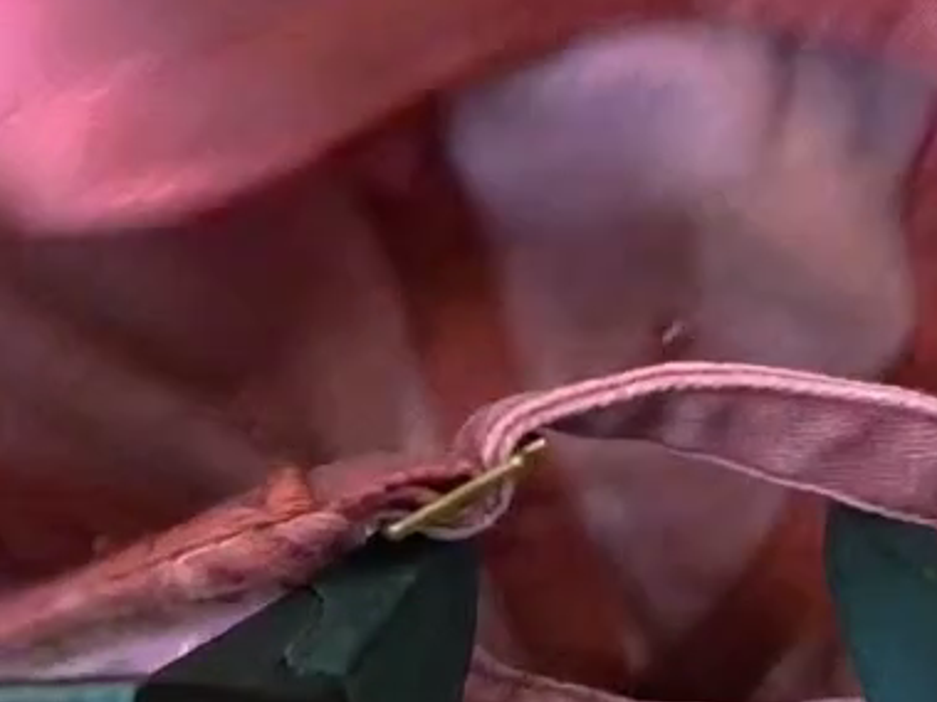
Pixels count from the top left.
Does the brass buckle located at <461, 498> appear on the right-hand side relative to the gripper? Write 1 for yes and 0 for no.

0

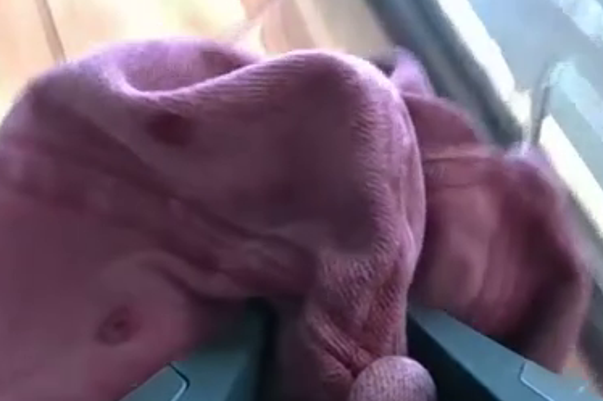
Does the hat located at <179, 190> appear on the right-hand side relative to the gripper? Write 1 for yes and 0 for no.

0

